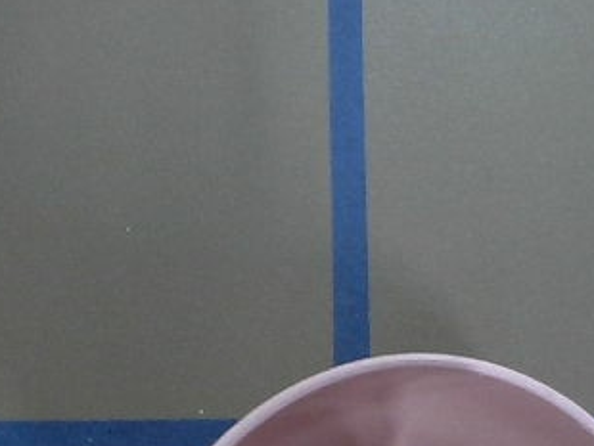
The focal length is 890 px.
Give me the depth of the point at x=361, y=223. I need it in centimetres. 24.3 centimeters
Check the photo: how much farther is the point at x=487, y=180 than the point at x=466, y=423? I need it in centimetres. 3.7 centimeters
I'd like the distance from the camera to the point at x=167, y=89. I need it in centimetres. 24.3 centimeters
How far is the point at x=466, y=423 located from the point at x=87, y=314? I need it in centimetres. 9.9 centimeters
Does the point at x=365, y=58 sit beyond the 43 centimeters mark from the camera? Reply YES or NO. NO
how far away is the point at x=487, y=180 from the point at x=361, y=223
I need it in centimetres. 3.8 centimeters
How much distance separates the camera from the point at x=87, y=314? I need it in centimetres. 23.3 centimeters
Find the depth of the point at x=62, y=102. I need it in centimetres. 23.9 centimeters
